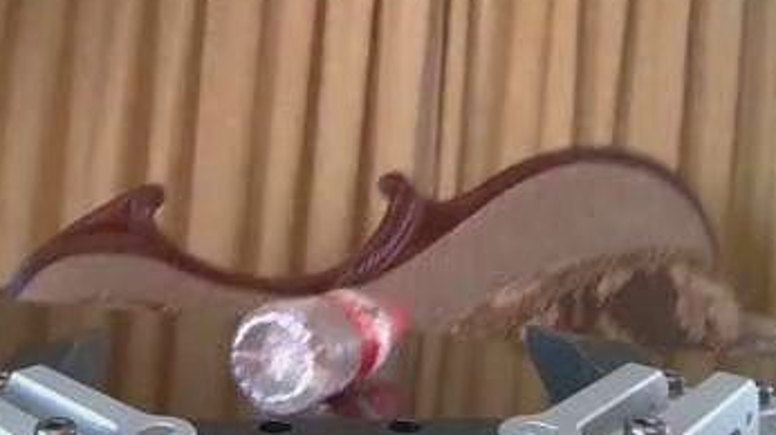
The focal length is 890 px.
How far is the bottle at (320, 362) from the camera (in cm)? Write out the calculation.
Actual size ≈ 6.2 cm
Edges: (311, 296), (326, 403)
Size in pixels = √((326 − 311)² + (403 − 296)²) = 108 px
Depth = focal length × actual size ÷ size in pixels = 890 × 6.2 ÷ 108 = 51.1 cm
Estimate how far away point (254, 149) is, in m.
2.54
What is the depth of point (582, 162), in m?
2.08
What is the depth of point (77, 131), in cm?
249.1
